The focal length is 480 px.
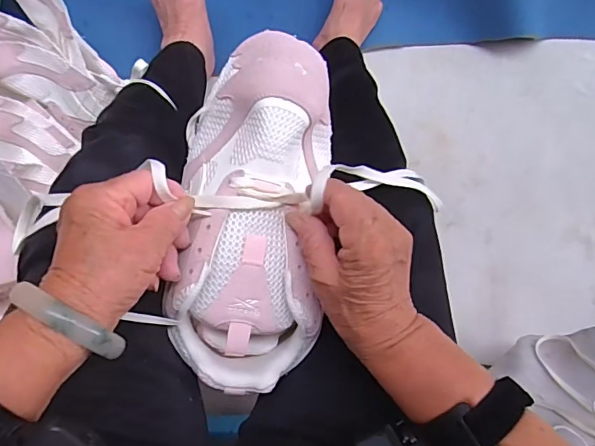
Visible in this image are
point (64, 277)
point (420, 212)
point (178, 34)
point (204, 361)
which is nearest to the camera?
point (64, 277)

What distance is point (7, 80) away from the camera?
541 millimetres

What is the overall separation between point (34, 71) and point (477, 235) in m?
0.647

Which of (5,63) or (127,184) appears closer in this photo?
(127,184)

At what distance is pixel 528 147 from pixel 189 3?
551mm

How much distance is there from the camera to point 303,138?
1.180 ft

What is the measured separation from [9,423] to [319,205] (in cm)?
20.6

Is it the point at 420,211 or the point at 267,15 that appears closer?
the point at 420,211

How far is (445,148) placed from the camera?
2.459ft

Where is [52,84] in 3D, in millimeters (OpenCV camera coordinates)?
(-285, -162, 558)

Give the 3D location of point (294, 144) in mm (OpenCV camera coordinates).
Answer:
(-2, -57, 348)

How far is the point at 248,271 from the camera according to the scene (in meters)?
0.329

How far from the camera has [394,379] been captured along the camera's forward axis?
0.970 ft

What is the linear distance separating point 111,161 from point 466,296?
564 millimetres

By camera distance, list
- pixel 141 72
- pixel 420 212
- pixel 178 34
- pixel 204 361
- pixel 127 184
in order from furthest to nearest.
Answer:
pixel 178 34 > pixel 141 72 > pixel 420 212 > pixel 204 361 > pixel 127 184

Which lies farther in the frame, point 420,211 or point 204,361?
point 420,211

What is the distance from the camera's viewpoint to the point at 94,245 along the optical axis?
259 mm

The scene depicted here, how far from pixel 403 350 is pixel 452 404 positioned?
0.131ft

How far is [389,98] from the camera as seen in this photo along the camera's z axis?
2.443 ft

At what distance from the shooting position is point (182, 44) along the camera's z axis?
609 mm

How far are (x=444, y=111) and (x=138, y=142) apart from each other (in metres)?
0.538

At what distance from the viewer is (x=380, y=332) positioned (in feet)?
0.976

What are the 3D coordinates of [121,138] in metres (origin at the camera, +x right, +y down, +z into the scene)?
(-0.136, -0.065, 0.371)
